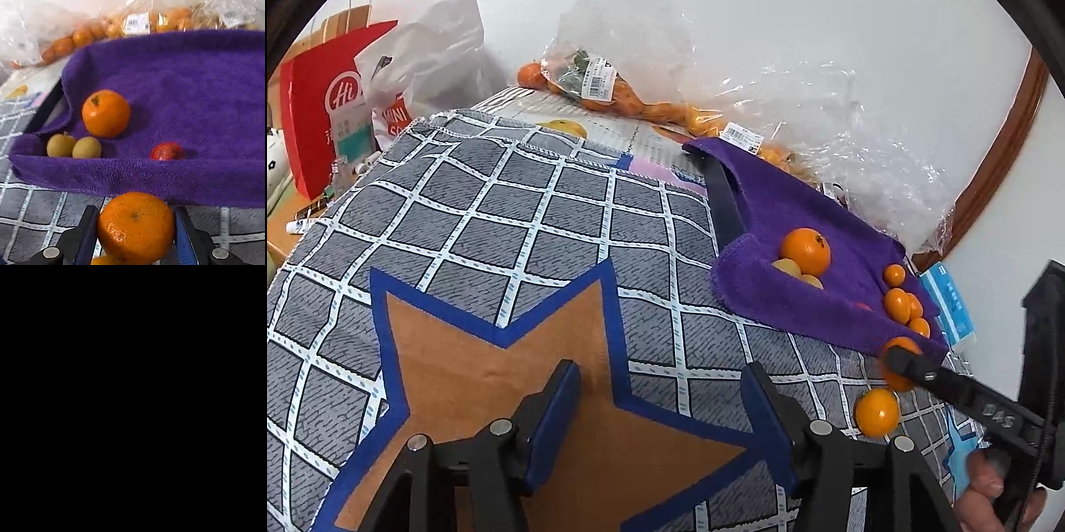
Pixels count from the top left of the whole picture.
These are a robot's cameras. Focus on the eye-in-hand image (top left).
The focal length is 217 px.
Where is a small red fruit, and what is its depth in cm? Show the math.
Location: (166, 151)
Opposite edges: (150, 153), (182, 149)
Size in pixels = √((182 - 150)² + (153 - 149)²) = 32 px
Actual size ≈ 2.3 cm
Distance from the camera = focal length × actual size / size in pixels = 217 × 2.3 / 32 = 15.6 cm
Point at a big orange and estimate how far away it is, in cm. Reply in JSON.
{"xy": [135, 229], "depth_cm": 9.9}
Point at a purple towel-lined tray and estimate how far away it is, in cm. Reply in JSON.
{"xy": [202, 186], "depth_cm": 12.4}
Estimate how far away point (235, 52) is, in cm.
22.7
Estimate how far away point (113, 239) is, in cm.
9.8
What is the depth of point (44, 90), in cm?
30.7
